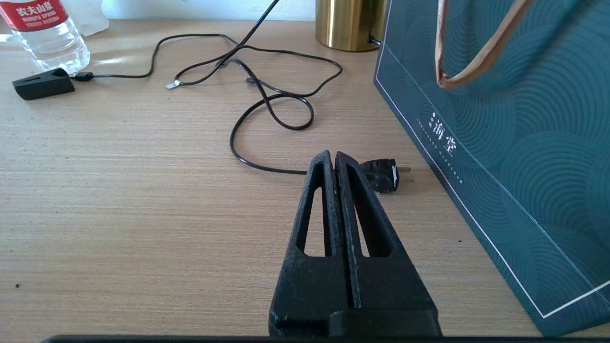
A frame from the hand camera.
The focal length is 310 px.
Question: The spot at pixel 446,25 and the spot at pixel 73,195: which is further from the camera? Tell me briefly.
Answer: The spot at pixel 73,195 is the more distant one.

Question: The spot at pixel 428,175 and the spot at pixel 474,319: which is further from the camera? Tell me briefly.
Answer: The spot at pixel 428,175 is the more distant one.

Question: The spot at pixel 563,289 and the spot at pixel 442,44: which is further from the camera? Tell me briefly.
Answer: The spot at pixel 442,44 is the more distant one.

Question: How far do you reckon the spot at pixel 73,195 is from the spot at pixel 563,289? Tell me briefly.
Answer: Around 38.7cm, point to point.

